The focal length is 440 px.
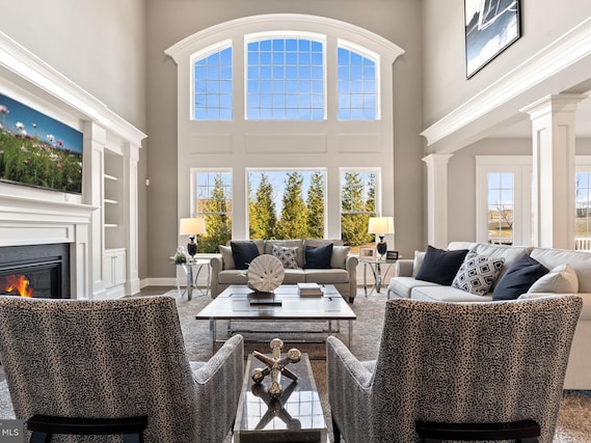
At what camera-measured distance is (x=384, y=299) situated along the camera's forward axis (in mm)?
5926

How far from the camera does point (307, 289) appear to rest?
4.07m

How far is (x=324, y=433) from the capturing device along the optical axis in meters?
1.35

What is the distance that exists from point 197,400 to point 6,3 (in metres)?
4.01

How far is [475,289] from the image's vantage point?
3.81 meters

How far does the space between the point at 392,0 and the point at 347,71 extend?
1.39 metres

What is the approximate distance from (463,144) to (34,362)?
20.1 ft

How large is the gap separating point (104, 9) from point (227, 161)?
2825mm

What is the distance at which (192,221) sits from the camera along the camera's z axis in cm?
644

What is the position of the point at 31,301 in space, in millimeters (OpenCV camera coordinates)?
(-704, 213, 1157)

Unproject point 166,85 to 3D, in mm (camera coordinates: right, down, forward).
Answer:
(-2201, -2323, 7466)

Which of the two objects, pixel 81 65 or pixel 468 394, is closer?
pixel 468 394

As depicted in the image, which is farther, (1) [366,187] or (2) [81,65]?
(1) [366,187]

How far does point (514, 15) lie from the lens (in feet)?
15.3

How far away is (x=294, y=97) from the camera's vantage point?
301 inches

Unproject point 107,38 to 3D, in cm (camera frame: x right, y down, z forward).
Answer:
(-253, -246, 586)

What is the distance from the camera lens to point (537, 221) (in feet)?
14.2

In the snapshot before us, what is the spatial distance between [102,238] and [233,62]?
149 inches

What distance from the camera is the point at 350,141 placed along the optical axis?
298 inches

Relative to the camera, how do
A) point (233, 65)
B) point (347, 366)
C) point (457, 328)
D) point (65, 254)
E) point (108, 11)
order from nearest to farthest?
point (457, 328), point (347, 366), point (65, 254), point (108, 11), point (233, 65)

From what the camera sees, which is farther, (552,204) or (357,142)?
(357,142)

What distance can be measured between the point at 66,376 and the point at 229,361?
0.75 meters

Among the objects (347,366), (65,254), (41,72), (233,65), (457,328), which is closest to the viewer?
(457,328)
